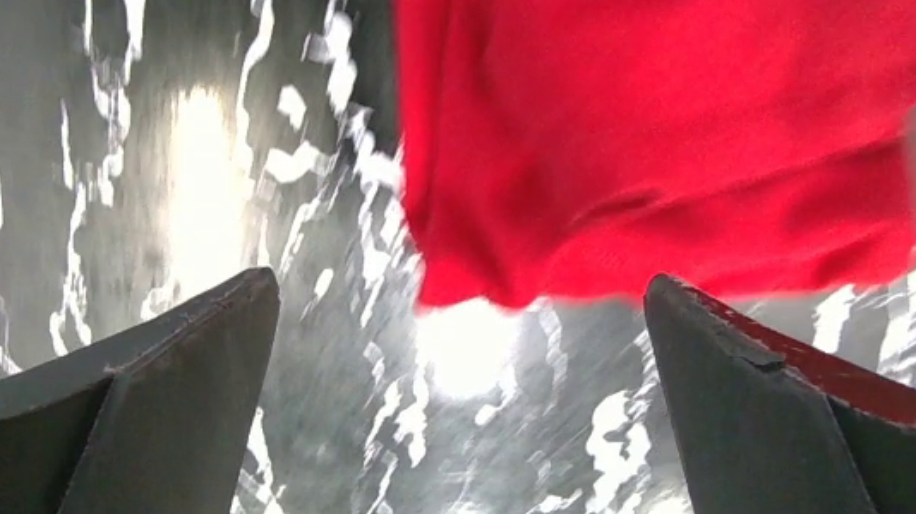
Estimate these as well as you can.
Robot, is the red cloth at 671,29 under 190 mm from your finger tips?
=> Yes.
